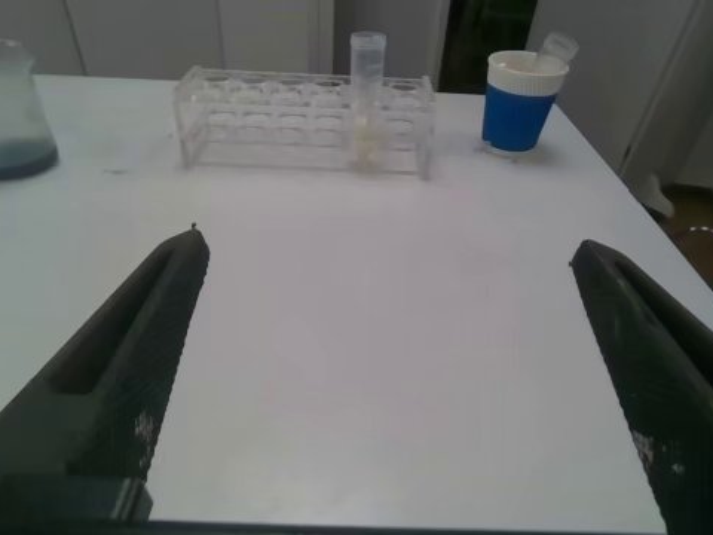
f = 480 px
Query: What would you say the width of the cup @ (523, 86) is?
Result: 2.4 in
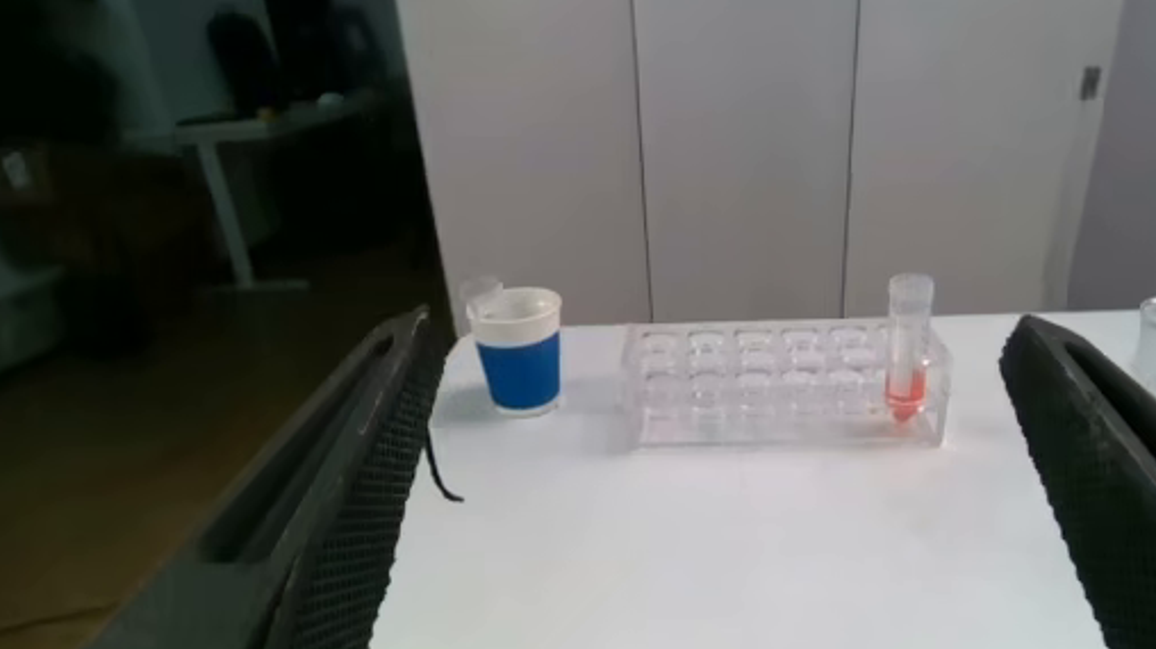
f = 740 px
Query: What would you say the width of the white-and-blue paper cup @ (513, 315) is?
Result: 2.5 in
